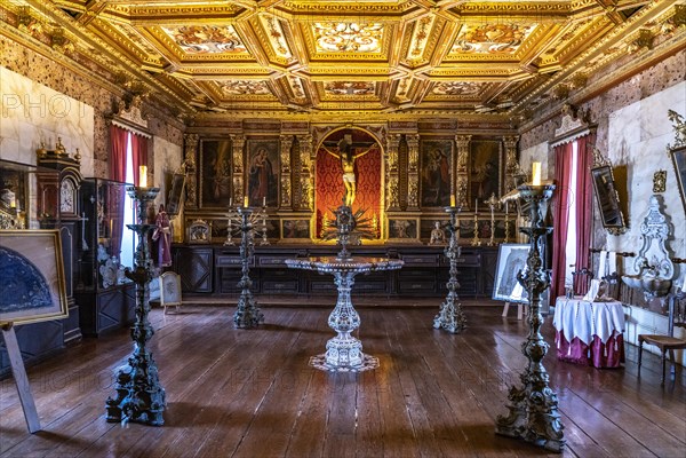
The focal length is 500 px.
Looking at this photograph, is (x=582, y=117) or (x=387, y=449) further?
(x=582, y=117)

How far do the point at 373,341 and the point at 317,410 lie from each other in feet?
9.81

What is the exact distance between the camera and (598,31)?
7.05m

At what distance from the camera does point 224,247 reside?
37.8ft

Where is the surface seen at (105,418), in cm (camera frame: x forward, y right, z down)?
(427, -204, 163)

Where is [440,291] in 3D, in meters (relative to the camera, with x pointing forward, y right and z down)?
(11.59, 2.29, 1.46)

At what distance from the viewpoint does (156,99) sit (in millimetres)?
10555

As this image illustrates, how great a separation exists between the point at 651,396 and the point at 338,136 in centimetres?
960

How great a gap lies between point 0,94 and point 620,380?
7.89 m

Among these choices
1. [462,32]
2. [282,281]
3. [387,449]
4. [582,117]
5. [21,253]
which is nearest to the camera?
[387,449]

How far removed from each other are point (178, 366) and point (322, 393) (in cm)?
201

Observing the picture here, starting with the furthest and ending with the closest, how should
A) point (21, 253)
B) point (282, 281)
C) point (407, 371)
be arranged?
point (282, 281) → point (407, 371) → point (21, 253)

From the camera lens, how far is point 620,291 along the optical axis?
7621 mm

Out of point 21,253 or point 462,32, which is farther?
point 462,32

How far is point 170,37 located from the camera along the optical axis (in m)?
7.71

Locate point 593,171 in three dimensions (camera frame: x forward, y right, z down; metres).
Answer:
(7.91, 4.00, -0.92)

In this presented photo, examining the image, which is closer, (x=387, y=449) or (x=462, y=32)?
(x=387, y=449)

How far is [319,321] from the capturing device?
9070mm

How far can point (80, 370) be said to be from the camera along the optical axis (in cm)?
576

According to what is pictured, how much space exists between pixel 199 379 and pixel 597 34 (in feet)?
23.2

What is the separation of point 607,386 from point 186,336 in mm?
5777

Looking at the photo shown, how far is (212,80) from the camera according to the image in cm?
1005

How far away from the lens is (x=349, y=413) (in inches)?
175
